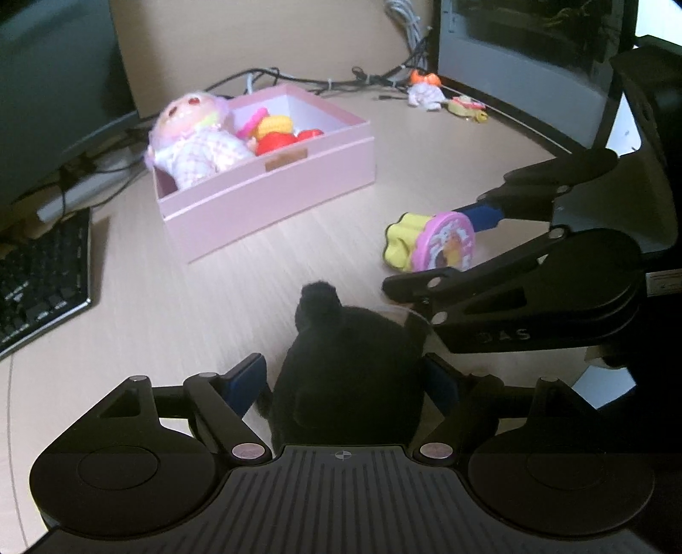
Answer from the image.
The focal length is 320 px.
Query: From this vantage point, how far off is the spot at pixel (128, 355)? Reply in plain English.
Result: The spot at pixel (128, 355) has a depth from the camera of 0.203 meters.
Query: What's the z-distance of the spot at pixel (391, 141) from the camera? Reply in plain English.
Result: Along the camera's viewing axis, the spot at pixel (391, 141) is 0.380 meters out.
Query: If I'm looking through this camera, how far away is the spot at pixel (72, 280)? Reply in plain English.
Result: The spot at pixel (72, 280) lies at roughly 0.220 meters from the camera.
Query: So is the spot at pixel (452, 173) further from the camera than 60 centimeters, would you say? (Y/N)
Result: N.
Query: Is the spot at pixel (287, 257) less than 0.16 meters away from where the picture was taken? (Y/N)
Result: N.
